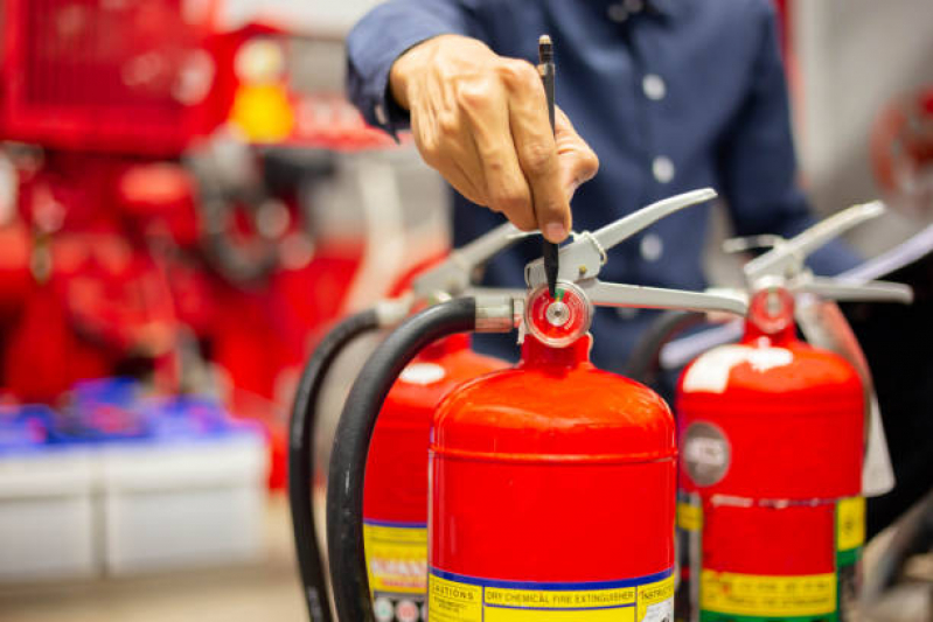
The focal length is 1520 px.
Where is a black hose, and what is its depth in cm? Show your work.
Position in the image: (360, 447)
Endpoints: (339, 617), (425, 309)
Size in the image = √((425 - 339)² + (617 - 309)²) = 320 px
Real size ≈ 22.4 cm
Depth = focal length · real size / size in the image = 1520 · 22.4 / 320 = 106.4 cm
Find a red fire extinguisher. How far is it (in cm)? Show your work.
Position in the image: (777, 452)
Endpoints: (756, 620), (805, 231)
Size in the image = √((805 - 756)² + (620 - 231)²) = 392 px
Real size ≈ 31.4 cm
Depth = focal length · real size / size in the image = 1520 · 31.4 / 392 = 121.8 cm
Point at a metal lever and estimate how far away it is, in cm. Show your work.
Position in the image: (610, 237)
Endpoints: (528, 284), (710, 188)
Size in the image = √((710 - 528)² + (284 - 188)²) = 206 px
Real size ≈ 14.8 cm
Depth = focal length · real size / size in the image = 1520 · 14.8 / 206 = 109.2 cm
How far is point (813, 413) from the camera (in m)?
1.210
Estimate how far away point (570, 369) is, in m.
1.097
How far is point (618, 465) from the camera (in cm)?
103.8
